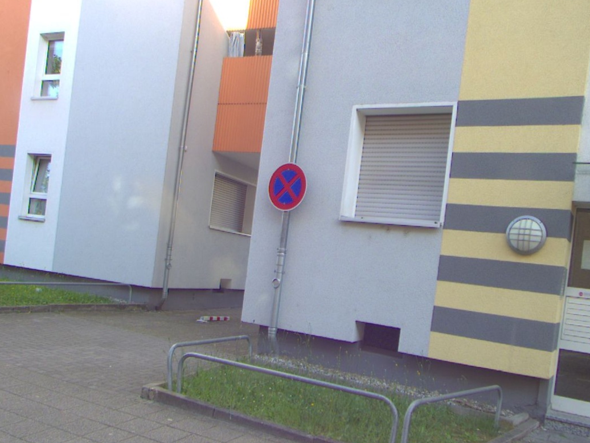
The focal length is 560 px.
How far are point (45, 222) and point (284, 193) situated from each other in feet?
27.2

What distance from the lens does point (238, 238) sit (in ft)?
48.7

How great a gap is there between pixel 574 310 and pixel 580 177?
4.46ft

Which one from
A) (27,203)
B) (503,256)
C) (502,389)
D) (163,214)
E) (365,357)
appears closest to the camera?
(502,389)

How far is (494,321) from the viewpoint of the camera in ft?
19.4

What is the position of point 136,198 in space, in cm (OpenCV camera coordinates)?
(-341, -47, 1217)

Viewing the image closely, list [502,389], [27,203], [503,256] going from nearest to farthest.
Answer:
[502,389], [503,256], [27,203]

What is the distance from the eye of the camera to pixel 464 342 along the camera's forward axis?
19.9ft

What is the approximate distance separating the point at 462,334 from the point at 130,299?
306 inches

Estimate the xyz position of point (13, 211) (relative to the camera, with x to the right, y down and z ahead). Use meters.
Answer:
(-6.84, -0.22, 13.71)

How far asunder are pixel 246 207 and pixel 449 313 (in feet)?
33.0

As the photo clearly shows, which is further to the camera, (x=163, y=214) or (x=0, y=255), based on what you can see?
(x=0, y=255)

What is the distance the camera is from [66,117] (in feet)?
43.6

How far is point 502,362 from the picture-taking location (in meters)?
5.83

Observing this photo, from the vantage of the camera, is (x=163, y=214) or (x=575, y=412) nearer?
(x=575, y=412)

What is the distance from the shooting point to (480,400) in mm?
5777

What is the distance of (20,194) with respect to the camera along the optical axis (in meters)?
13.7

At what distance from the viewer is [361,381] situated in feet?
21.2

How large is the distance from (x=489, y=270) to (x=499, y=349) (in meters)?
0.81

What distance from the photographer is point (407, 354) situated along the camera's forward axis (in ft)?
20.8

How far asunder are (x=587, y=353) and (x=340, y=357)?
2.74m

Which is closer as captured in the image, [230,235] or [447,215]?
[447,215]

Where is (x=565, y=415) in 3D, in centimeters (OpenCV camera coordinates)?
(282, 195, 573)
